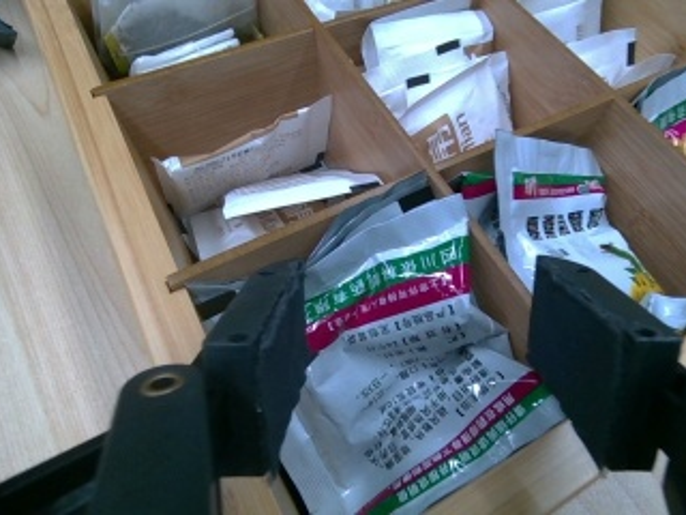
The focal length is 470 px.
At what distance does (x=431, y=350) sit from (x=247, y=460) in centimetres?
5.9

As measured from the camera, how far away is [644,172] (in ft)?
0.46

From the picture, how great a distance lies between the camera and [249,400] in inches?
2.60

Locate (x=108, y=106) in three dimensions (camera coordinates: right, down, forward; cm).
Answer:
(-6.6, -4.3, 13.7)

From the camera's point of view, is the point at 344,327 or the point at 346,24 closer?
the point at 344,327

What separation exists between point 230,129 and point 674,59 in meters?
0.18

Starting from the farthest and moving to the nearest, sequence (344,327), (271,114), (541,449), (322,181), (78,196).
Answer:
(78,196), (271,114), (322,181), (344,327), (541,449)

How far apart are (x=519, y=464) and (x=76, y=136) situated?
13.7cm

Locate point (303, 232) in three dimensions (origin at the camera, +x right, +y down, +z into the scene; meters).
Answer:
(-0.009, -0.006, 0.114)

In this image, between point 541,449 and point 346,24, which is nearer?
point 541,449

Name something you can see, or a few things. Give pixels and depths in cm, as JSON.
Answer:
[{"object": "silver sachet", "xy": [414, 355], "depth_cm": 11.6}, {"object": "wooden box", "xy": [129, 230], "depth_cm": 11.7}]

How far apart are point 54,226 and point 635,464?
0.727 ft

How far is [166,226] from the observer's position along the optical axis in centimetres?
13.0

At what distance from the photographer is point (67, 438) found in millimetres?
165

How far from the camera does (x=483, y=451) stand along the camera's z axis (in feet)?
0.33

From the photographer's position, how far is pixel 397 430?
11.5 centimetres

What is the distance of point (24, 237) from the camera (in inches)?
8.04

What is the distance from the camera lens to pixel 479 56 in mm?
173
